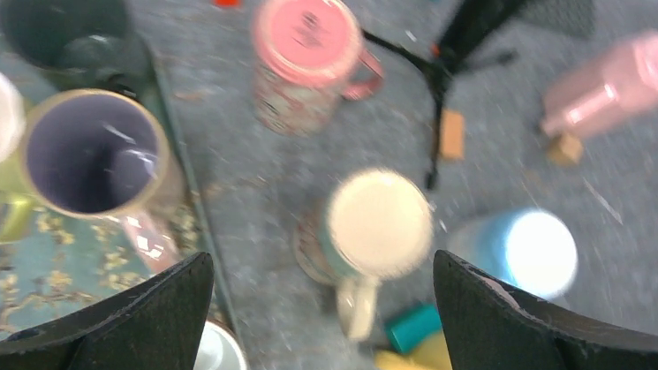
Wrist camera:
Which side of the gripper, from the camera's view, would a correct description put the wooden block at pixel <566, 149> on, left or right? Right.
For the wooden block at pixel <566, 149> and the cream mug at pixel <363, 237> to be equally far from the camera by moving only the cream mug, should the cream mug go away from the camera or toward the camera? Away from the camera.
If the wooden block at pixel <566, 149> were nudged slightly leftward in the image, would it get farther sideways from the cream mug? No.
